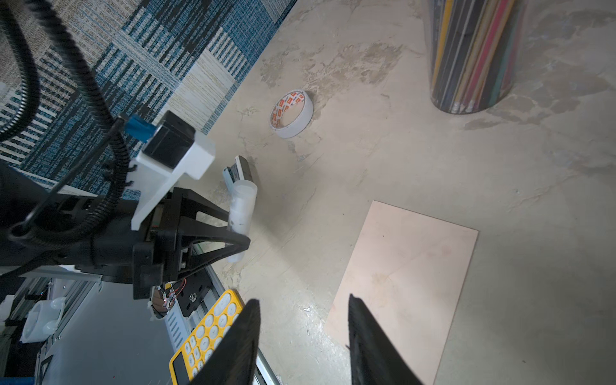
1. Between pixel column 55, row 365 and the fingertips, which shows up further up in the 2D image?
the fingertips
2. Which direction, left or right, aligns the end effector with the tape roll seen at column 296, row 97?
left
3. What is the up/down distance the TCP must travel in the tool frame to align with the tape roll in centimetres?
up 4.7 centimeters
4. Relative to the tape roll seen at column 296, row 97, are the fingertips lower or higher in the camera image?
lower
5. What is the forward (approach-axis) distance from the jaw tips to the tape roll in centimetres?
40.5 centimeters
